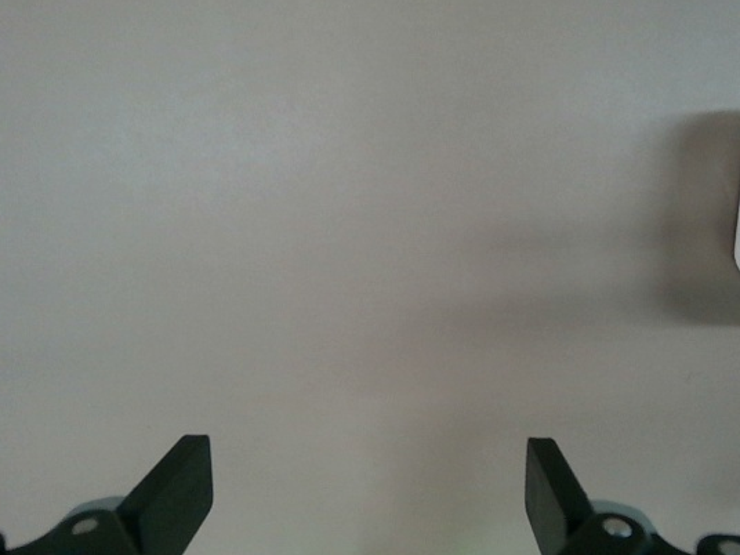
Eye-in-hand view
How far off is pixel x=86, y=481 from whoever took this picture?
71.1 centimetres
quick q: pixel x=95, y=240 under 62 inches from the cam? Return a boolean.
true
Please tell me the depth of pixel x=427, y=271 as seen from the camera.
64.5 centimetres
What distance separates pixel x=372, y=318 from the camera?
65.7 centimetres
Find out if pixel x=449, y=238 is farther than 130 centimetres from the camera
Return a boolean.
false
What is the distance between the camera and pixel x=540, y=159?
61.5 centimetres
